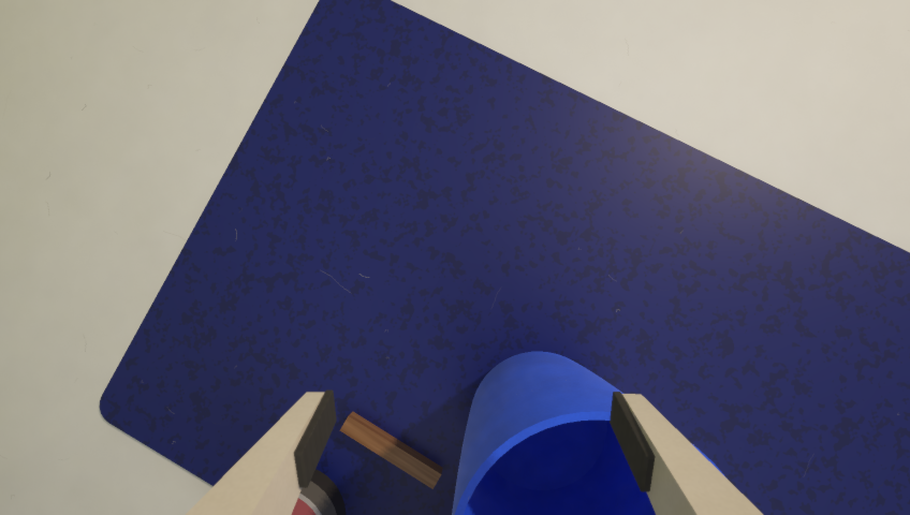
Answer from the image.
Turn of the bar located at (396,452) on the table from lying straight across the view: 30°
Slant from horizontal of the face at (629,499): 88°
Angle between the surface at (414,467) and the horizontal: 1°
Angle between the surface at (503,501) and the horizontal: 88°
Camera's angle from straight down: 5°
